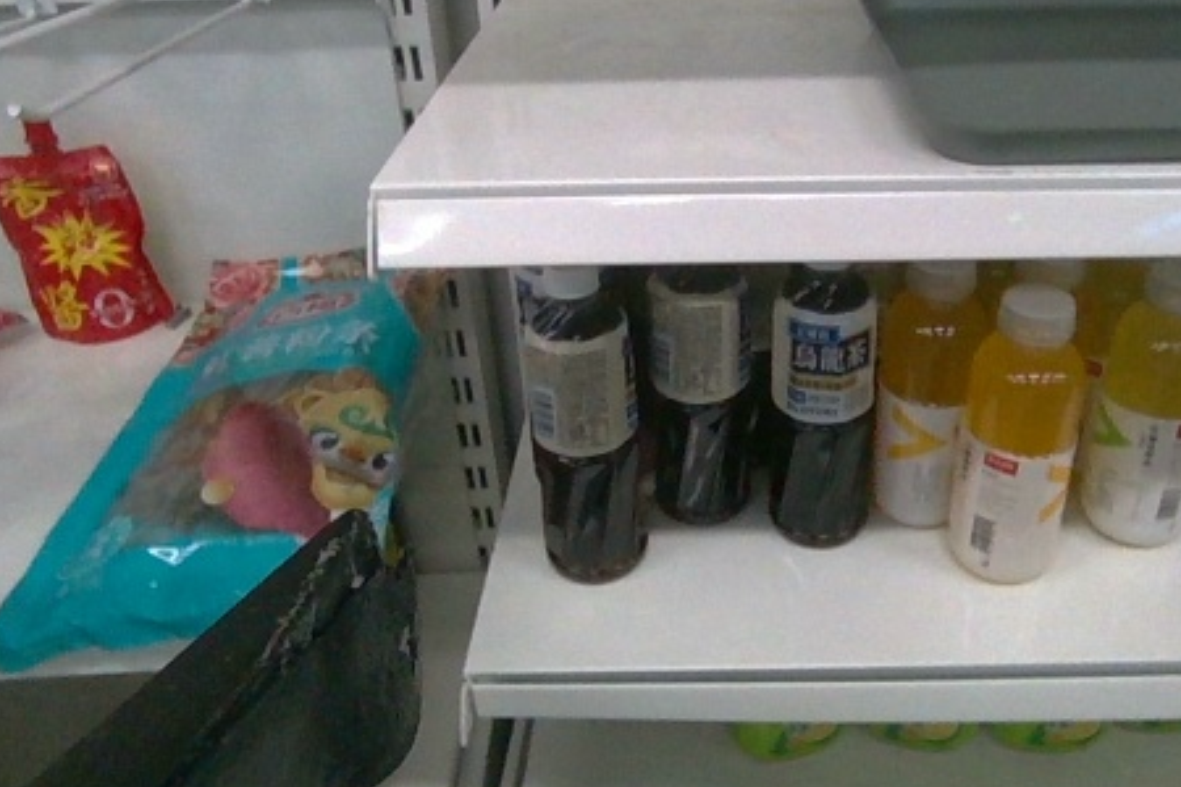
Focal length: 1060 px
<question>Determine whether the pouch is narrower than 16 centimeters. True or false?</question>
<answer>true</answer>
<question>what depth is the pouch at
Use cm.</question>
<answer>about 77.6 centimeters</answer>
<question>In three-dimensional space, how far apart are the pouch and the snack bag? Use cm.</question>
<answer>about 28.9 centimeters</answer>
